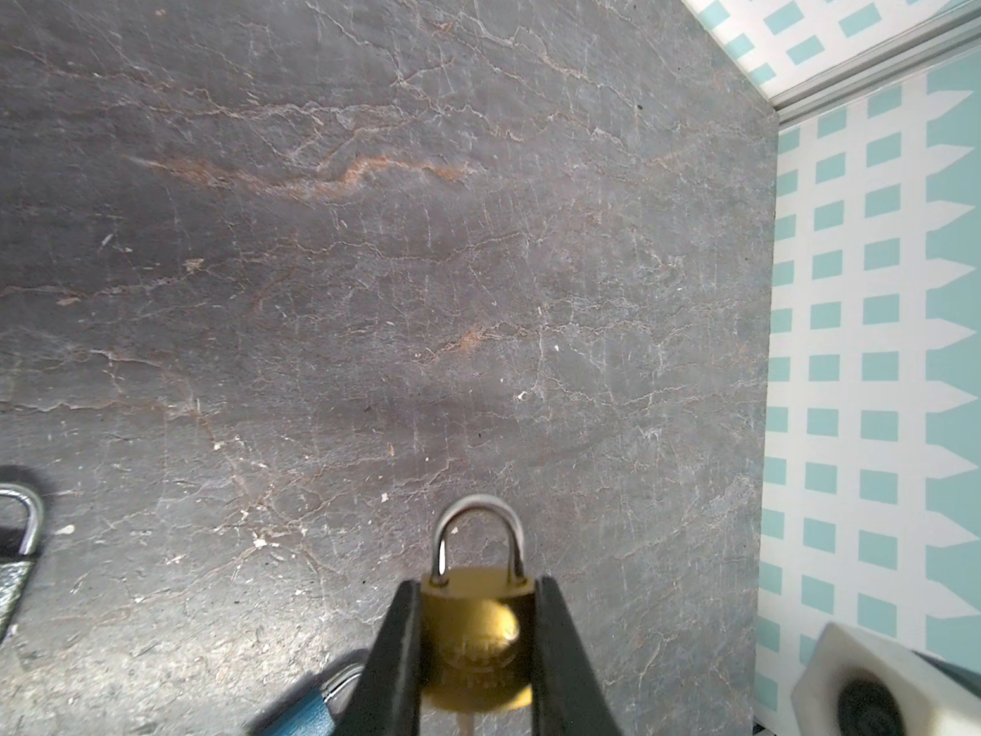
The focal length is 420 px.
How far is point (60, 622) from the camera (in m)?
0.166
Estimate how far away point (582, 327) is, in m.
0.334
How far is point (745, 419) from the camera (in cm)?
47.3
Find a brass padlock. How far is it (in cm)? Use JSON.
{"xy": [477, 603], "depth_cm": 8.4}
